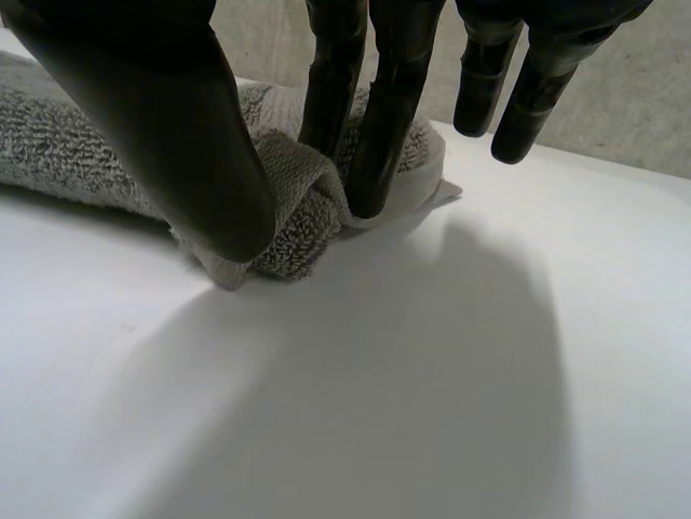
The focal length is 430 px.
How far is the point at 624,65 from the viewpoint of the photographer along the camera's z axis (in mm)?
526

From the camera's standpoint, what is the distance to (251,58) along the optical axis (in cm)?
68.4

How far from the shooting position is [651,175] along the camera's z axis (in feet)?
1.713

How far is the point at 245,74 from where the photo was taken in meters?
0.696

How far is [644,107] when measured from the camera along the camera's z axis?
1.756 feet

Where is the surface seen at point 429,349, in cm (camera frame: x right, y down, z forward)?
(3.9, 4.2, 19.1)

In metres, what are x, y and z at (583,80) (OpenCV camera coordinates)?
(0.313, -0.227, 0.546)

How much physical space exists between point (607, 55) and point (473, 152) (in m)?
0.250

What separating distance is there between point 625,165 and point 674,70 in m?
0.118

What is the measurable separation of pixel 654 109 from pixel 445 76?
26.7 cm

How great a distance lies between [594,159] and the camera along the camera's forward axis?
561 mm

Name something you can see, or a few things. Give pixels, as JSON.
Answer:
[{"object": "towel", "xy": [66, 141]}]

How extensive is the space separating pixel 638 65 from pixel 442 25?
25.0 centimetres

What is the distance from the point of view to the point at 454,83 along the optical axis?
59.9 cm

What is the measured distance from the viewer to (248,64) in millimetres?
689
